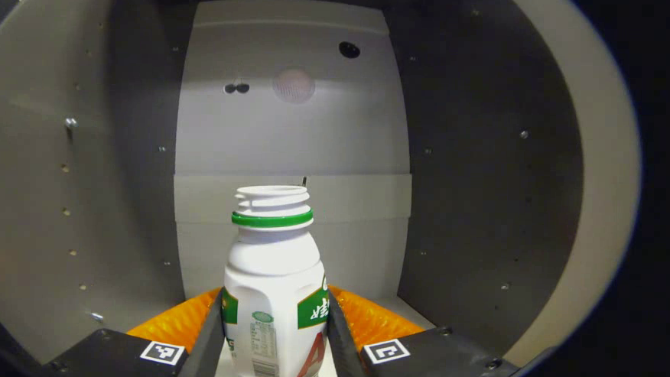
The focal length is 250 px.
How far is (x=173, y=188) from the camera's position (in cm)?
27.7

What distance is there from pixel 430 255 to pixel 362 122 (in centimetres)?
24.0

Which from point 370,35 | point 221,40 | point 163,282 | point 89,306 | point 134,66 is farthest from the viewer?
point 370,35

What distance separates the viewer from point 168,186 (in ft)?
0.861

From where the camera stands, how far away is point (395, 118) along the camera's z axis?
0.373 meters

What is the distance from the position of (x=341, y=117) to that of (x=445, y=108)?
0.152 meters

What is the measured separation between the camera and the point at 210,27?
284 mm

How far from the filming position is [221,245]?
30.1 cm

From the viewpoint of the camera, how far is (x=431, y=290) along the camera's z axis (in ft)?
0.992

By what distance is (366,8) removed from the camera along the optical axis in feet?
1.199

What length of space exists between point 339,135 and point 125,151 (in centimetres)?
27.4

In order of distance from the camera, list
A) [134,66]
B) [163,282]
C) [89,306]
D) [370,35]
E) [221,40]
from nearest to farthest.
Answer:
[89,306] < [134,66] < [163,282] < [221,40] < [370,35]

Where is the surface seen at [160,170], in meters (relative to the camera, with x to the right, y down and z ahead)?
(-0.206, -0.023, 0.238)

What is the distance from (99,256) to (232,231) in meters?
0.193

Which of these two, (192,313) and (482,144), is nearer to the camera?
(192,313)

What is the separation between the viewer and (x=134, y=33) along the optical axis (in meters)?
0.125

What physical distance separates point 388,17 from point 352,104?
24.0 cm

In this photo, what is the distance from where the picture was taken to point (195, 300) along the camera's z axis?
0.104 meters

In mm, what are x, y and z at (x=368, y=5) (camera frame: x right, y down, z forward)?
(99, -402, 358)

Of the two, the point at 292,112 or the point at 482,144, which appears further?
the point at 292,112

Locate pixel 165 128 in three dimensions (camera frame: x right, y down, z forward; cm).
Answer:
(-20.7, -8.6, 24.2)

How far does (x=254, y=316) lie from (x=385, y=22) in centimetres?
53.4

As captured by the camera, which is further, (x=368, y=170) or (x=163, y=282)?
(x=368, y=170)
